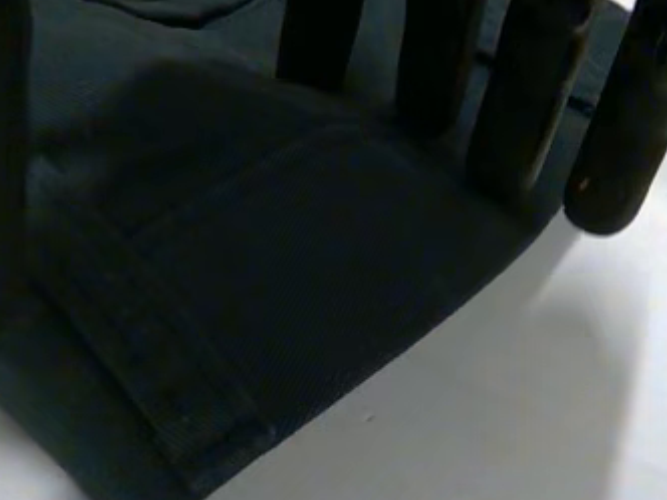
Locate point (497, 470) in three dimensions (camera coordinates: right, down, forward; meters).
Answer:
(0.028, 0.038, 0.134)

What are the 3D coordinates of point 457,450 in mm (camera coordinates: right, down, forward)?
(21, 35, 135)

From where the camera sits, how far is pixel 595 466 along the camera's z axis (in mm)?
140

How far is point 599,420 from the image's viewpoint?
0.151m

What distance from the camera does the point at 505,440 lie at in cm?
14.0

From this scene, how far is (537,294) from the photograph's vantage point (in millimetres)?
181

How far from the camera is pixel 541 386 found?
0.155 m

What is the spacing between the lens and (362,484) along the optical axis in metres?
0.123

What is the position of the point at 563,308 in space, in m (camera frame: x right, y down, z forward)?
(0.052, 0.013, 0.179)

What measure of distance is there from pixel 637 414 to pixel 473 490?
0.152ft

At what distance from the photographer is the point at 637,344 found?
0.574 ft

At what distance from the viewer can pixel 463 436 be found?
138mm

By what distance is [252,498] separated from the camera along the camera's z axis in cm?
11.6
